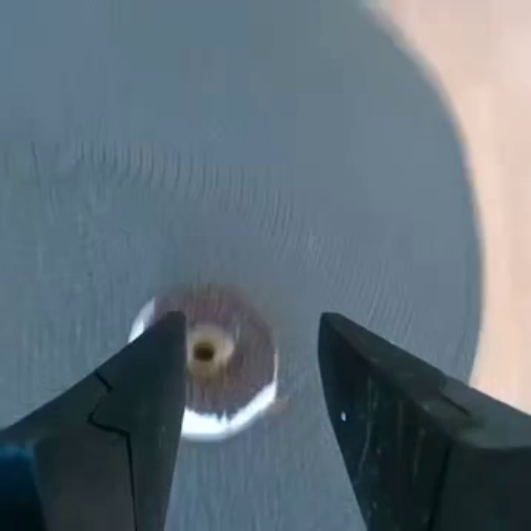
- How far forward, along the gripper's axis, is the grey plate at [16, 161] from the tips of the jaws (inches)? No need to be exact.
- 4 inches.
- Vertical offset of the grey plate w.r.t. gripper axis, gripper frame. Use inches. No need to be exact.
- Up: 1 inch.
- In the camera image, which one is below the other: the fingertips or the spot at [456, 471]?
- In the camera image, the spot at [456, 471] is below the fingertips.
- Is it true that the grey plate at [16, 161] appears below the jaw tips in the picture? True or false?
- False.
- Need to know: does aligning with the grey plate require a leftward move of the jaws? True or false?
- True.
